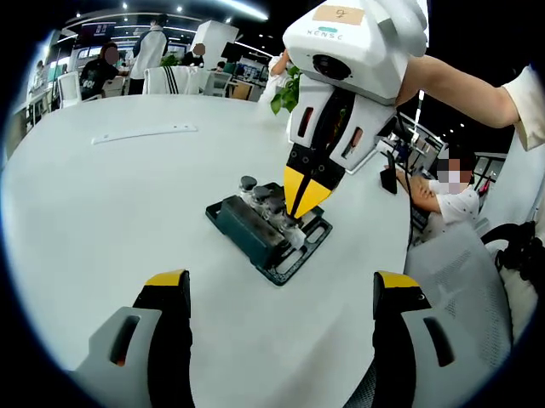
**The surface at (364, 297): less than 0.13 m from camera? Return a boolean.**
False

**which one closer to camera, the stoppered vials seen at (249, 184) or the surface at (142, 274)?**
The surface at (142, 274)

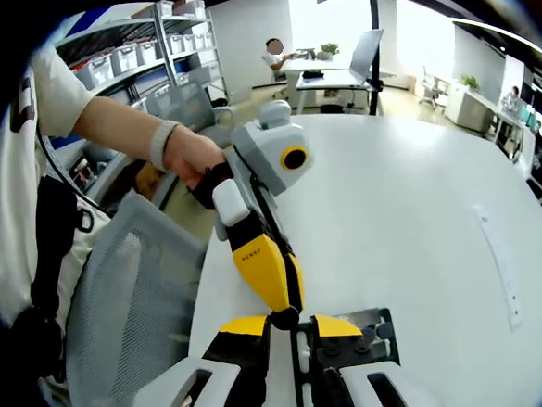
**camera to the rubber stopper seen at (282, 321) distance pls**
About 0.111 m

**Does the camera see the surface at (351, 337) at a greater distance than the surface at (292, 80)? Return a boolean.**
False

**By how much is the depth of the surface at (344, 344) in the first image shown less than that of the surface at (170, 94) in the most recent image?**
1.184 m

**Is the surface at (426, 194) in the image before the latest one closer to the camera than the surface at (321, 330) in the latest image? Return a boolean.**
False

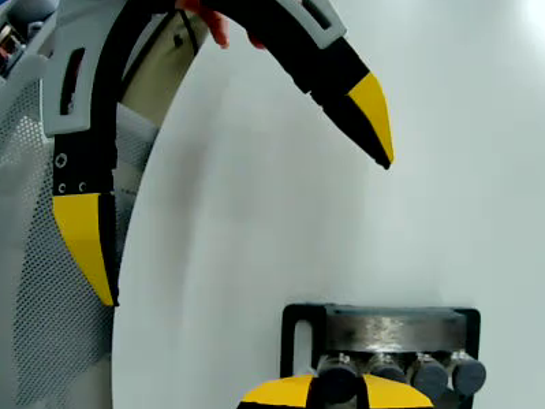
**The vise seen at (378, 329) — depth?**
About 0.132 m

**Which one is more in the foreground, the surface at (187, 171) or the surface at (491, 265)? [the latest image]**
The surface at (491, 265)

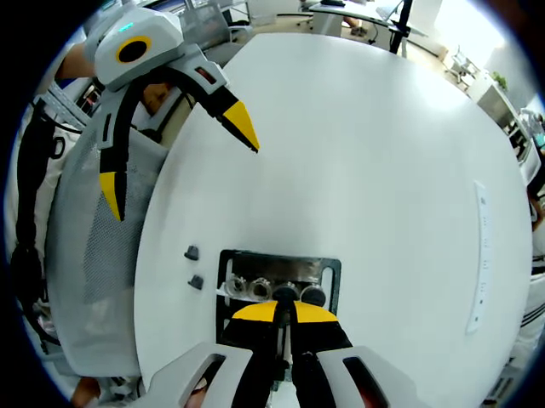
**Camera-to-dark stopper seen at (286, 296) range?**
About 0.127 m

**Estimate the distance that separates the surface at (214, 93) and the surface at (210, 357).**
About 0.176 m

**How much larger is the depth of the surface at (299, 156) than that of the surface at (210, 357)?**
About 0.178 m

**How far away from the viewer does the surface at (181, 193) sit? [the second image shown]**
About 1.611 m

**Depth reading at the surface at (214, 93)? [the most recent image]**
About 0.120 m

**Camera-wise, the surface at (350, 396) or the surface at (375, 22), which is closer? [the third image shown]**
The surface at (350, 396)

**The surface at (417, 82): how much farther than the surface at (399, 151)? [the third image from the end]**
About 2.380 m

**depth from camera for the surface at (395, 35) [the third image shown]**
About 0.240 m

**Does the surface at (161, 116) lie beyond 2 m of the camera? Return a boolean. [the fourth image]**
False

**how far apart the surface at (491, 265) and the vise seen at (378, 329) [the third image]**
About 0.109 m

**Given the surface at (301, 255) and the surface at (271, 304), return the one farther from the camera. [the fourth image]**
The surface at (301, 255)

